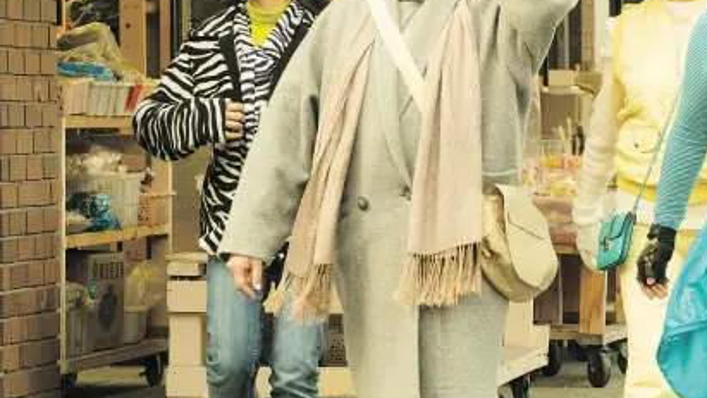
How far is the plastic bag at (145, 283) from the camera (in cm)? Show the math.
Edge pixels: (144, 260), (144, 311)
Physical size: about 22.3 cm
Size in the image = 311 - 260 = 51 px
Focal length: about 2780 px
Distance = focal length * physical size / size in the image = 2780 * 22.3 / 51 = 1215.6 cm
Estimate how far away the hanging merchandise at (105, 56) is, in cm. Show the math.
Edge pixels: (59, 69), (144, 76)
Physical size: about 36.6 cm
Size in the image = sqrt((144 - 59)^2 + (76 - 69)^2) = 85 px
Distance = focal length * physical size / size in the image = 2780 * 36.6 / 85 = 1197.0 cm
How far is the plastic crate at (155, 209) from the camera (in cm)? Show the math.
Edge pixels: (139, 209), (171, 209)
Physical size: about 14.5 cm
Size in the image = 171 - 139 = 32 px
Distance = focal length * physical size / size in the image = 2780 * 14.5 / 32 = 1259.7 cm
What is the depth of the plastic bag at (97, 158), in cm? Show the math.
Edge pixels: (65, 160), (121, 159)
Physical size: about 23.8 cm
Size in the image = sqrt((121 - 65)^2 + (160 - 159)^2) = 56 px
Distance = focal length * physical size / size in the image = 2780 * 23.8 / 56 = 1181.5 cm
